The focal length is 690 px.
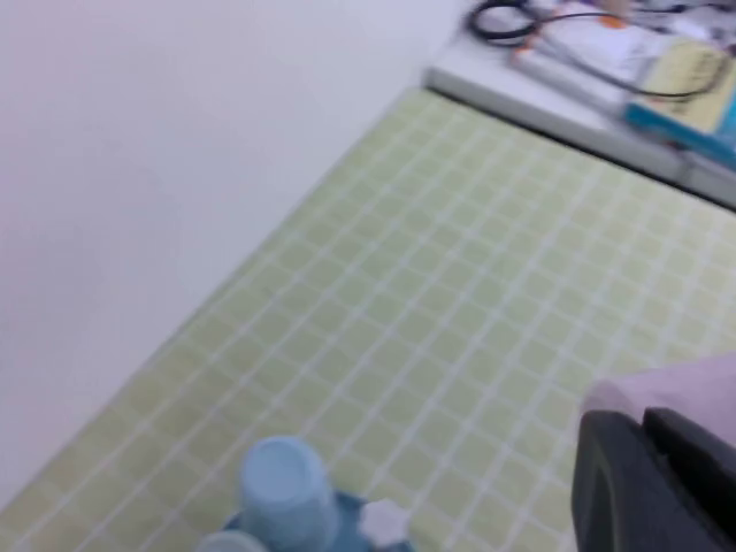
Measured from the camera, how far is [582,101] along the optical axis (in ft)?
3.38

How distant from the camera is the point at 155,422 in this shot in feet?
2.18

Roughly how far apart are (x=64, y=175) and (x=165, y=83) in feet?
0.35

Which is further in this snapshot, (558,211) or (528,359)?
(558,211)

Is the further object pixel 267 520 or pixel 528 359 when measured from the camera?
pixel 528 359

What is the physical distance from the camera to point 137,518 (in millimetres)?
603

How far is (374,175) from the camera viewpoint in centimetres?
92.8

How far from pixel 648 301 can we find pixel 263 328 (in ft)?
1.46

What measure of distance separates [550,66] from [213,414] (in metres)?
0.73

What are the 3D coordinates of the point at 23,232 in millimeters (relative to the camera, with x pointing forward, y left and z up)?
(473, 230, 36)

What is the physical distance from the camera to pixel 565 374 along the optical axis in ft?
2.42

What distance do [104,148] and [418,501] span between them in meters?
0.40

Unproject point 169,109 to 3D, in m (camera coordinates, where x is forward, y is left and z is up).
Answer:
(0.554, 0.154, 0.140)

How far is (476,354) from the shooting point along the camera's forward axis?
74.3 centimetres

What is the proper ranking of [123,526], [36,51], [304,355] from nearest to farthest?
[36,51], [123,526], [304,355]

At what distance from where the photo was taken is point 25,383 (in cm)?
55.7

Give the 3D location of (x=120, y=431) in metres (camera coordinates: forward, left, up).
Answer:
(0.655, 0.228, -0.137)

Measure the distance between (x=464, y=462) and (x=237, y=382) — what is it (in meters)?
0.24

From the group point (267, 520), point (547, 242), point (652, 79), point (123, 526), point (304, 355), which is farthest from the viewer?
point (652, 79)

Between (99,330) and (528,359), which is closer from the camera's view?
(99,330)

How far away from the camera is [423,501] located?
629 mm

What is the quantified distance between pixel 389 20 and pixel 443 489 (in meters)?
0.55

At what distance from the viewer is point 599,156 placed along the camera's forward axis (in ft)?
3.35
